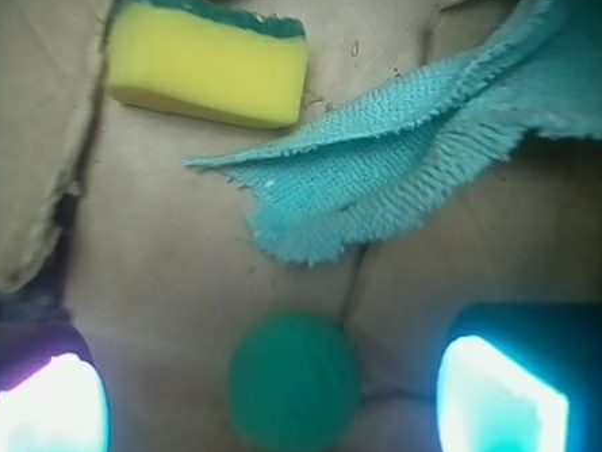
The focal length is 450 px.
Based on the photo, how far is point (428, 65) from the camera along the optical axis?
12.9cm

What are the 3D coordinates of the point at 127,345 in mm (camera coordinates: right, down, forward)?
(-62, 44, 158)

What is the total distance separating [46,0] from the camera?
0.141 metres

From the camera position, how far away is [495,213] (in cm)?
15.3

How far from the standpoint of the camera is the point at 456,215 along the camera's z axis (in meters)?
0.154

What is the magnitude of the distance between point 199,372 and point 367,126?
0.333 feet

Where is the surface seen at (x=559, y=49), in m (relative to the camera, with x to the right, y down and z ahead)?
(0.070, -0.047, 0.121)

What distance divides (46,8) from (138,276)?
0.334ft

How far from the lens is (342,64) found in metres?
0.148

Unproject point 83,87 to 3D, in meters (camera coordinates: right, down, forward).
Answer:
(-0.075, -0.048, 0.144)

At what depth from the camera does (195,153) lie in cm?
15.4

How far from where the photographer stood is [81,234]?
0.156 meters

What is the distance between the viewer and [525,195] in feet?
0.499

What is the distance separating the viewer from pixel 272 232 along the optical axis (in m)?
0.151

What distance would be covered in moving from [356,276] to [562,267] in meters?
0.067

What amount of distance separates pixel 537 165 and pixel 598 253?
35 millimetres

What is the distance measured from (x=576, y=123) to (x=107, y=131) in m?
0.142

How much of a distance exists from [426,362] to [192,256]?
3.44 inches
